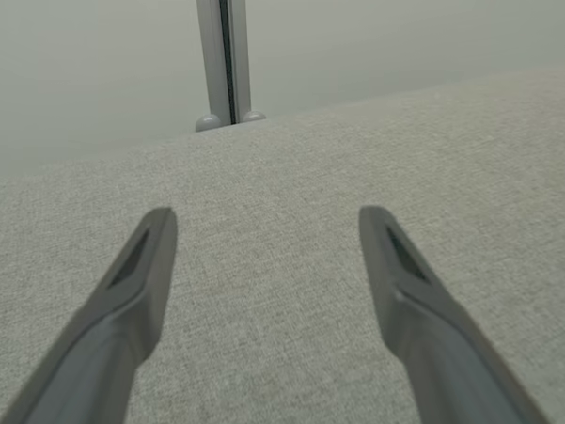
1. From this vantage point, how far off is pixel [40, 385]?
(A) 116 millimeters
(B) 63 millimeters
B
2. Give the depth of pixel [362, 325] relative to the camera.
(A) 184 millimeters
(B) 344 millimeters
A
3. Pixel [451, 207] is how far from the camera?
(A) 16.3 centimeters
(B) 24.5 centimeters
B
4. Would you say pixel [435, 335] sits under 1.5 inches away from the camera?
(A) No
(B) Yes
A
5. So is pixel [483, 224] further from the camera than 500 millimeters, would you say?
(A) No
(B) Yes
A
